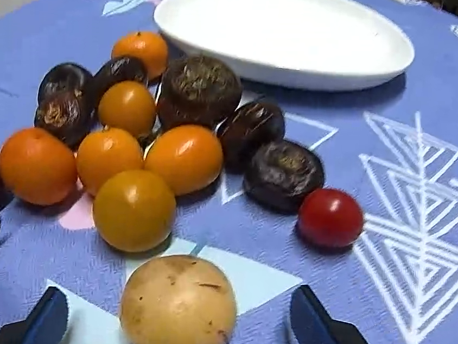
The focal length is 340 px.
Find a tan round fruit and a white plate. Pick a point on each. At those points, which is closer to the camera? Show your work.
Tan round fruit: pixel (179, 311), depth ≈ 10.2 cm
White plate: pixel (273, 31), depth ≈ 30.9 cm
Comparison: 10.2 < 30.9
Answer: tan round fruit
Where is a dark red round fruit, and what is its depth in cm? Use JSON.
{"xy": [330, 215], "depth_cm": 13.6}
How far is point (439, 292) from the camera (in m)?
0.123
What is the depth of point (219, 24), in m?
0.321
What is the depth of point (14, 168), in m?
0.155
